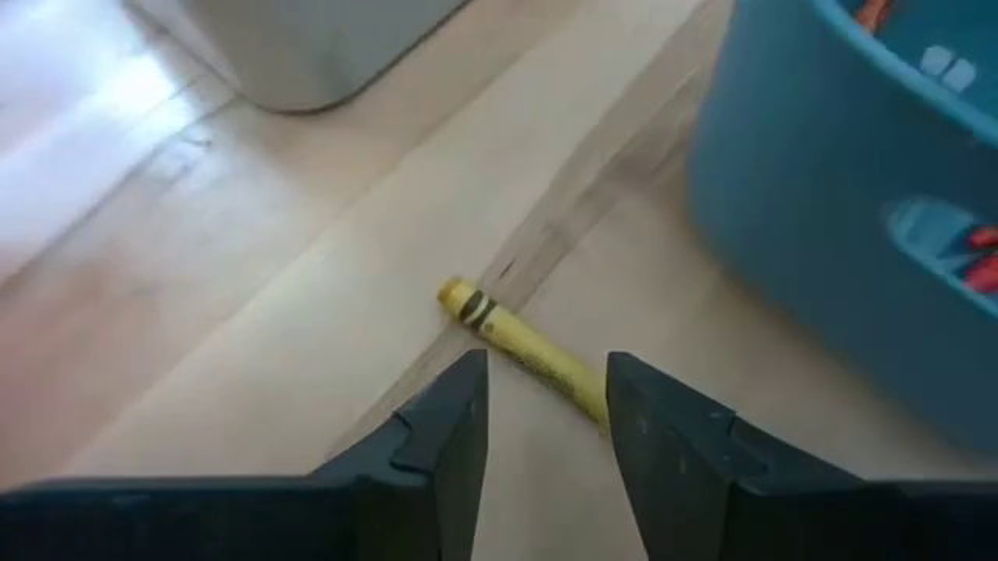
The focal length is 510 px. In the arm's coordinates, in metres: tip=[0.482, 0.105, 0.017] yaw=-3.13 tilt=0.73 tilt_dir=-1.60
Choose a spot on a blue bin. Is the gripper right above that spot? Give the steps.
Blue bin: at (844, 158)
Where the gripper would land: (542, 387)
Gap right in the image ≈ 0.041 m
Gap up in the image ≈ 0.024 m
Image right, in the arm's axes = (cos(yaw), sin(yaw)) = (cos(-3.13), sin(-3.13)) = (-1.000, -0.012)
Image up, in the arm's axes = (-sin(yaw), cos(yaw)) = (0.012, -1.000)
Move = gap right × image right + gap up × image up = 0.041 × (-1.000, -0.012) + 0.024 × (0.012, -1.000) = (-0.041, -0.024) m
New position = tip + move = (0.482, 0.105) + (-0.041, -0.024) = (0.441, 0.081) m
Distance to move = √((-0.041)² + (-0.024)²) = 0.048 m
Lined up (within 0.02 m)? 0.048 ≥ 0.02, so no
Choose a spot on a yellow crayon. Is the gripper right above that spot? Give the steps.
Yellow crayon: at (563, 373)
Where the gripper would land: (542, 387)
Gap right in the image ≈ 0.005 m
Gap up in the image ≈ 0.003 m
Image right, in the arm's axes = (cos(yaw), sin(yaw)) = (cos(-3.13), sin(-3.13)) = (-1.000, -0.012)
Image up, in the arm's axes = (-sin(yaw), cos(yaw)) = (0.012, -1.000)
Move = gap right × image right + gap up × image up = 0.005 × (-1.000, -0.012) + 0.003 × (0.012, -1.000) = (-0.005, -0.003) m
New position = tip + move = (0.482, 0.105) + (-0.005, -0.003) = (0.477, 0.102) m
Distance to move = √((-0.005)² + (-0.003)²) = 0.006 m
Lined up (within 0.02 m)? 0.006 < 0.02, so yes
